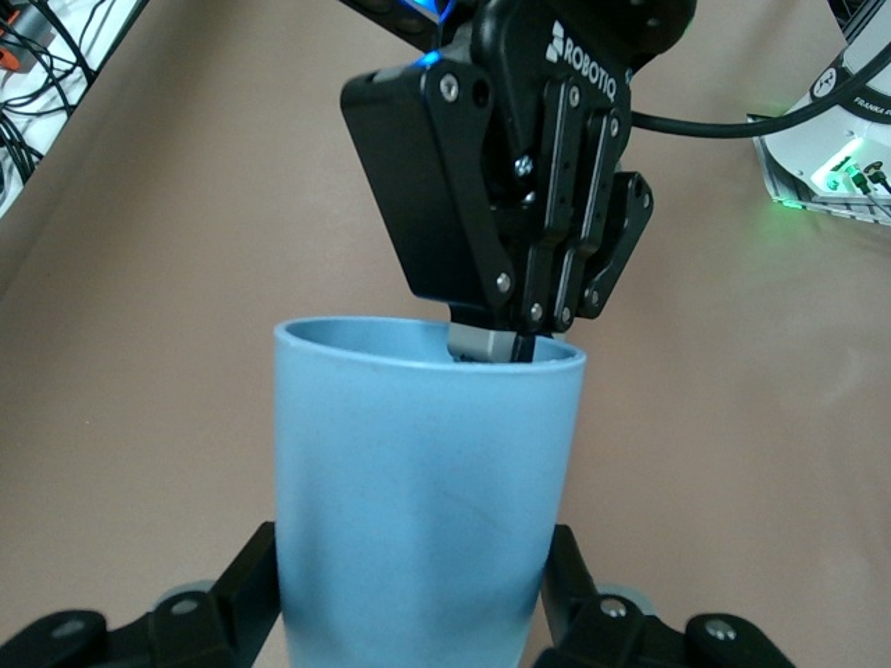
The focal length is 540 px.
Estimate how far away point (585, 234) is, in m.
0.17
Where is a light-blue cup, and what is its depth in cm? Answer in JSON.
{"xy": [422, 459], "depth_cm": 15.0}
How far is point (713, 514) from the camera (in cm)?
52.6
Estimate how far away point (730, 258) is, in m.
0.70
